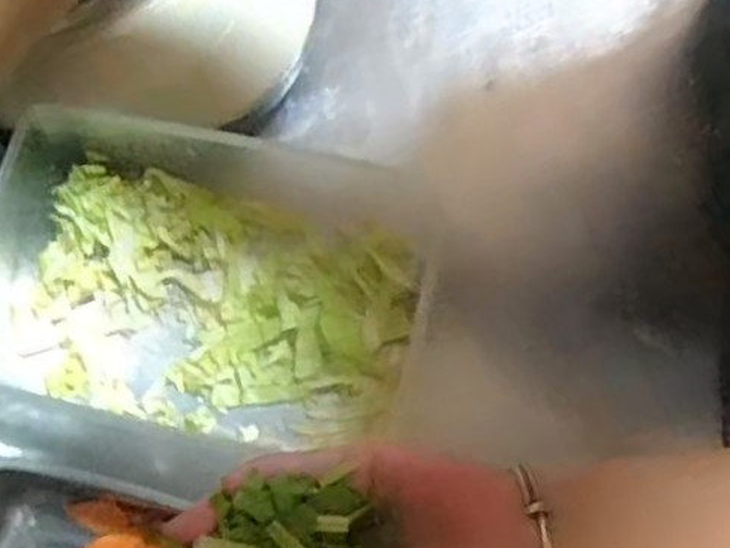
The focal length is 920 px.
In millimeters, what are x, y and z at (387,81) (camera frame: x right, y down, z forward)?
(12, -110, 547)

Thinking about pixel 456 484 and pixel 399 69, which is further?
pixel 399 69

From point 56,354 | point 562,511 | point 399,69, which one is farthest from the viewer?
point 399,69

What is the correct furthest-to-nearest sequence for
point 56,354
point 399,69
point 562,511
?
point 399,69 → point 56,354 → point 562,511

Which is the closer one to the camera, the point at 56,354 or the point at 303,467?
the point at 303,467

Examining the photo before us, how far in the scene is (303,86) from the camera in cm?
54.1

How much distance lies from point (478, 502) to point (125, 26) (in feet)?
1.055

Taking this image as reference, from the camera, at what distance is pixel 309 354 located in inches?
18.90

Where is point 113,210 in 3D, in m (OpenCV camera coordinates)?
(-0.137, -0.034, 0.498)

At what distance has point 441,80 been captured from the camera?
1.791 feet

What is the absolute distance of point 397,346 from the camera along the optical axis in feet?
1.617

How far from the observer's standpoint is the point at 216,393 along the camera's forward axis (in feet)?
1.584

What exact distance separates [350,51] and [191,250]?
0.499 ft

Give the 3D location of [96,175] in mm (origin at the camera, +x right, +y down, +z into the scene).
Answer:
(-147, -53, 502)

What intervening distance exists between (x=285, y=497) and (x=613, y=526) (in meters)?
0.111

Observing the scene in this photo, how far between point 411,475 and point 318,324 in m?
0.163

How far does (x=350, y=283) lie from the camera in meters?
0.495

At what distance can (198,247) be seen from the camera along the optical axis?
509mm

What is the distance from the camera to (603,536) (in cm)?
29.9

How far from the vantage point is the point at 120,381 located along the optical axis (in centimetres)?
48.5

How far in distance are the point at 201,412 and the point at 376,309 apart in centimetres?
10.8

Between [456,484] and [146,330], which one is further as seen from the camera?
[146,330]

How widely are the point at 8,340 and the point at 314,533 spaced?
9.98 inches
